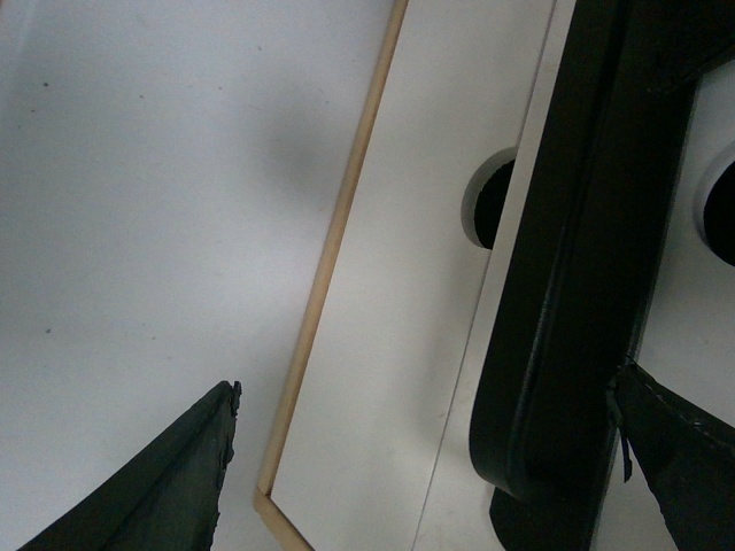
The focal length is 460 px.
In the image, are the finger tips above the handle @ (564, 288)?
No
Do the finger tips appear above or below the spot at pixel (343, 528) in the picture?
Above
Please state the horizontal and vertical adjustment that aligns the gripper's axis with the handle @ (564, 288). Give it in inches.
Right by 1.5 inches and up by 0.6 inches
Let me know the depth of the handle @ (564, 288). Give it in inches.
4.2 inches
